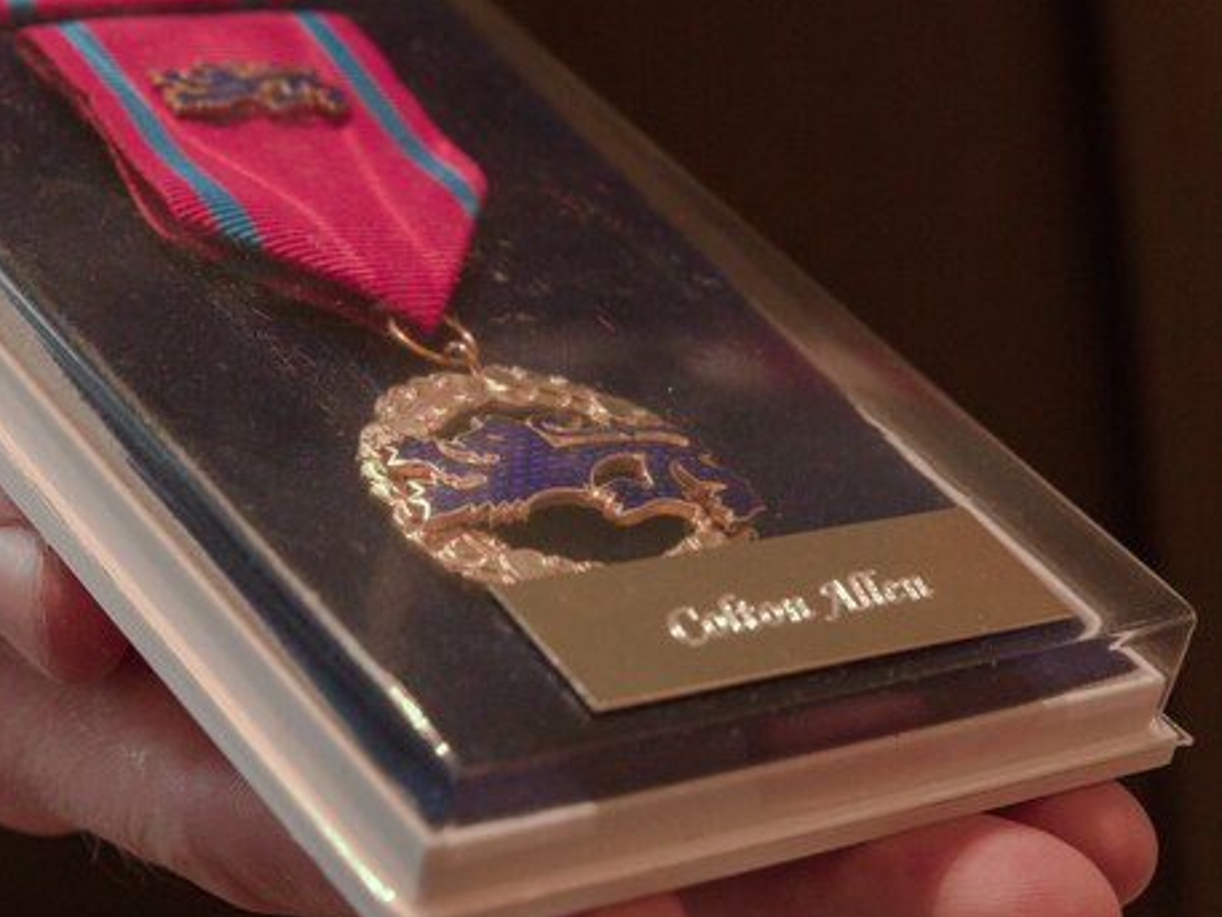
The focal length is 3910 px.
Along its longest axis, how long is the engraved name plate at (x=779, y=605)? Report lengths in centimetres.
4.3 centimeters.
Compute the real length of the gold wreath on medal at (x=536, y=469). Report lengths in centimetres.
3.5 centimeters.
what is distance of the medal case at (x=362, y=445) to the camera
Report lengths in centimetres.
33.3 centimeters.
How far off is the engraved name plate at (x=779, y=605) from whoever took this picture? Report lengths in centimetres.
32.9 centimeters.
